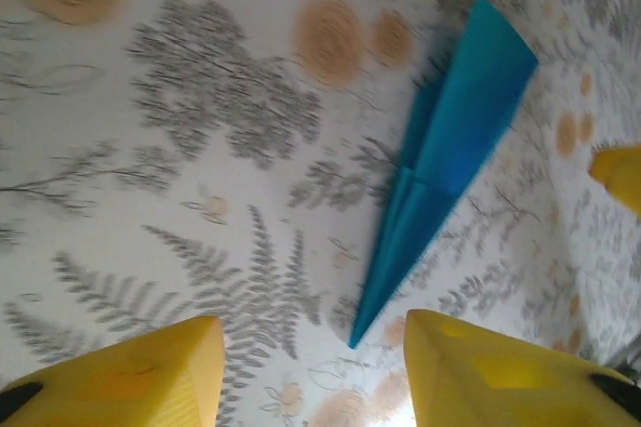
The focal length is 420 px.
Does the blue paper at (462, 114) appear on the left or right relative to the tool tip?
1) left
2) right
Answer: 2
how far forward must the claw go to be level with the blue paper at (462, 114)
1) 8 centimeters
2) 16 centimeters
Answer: 2
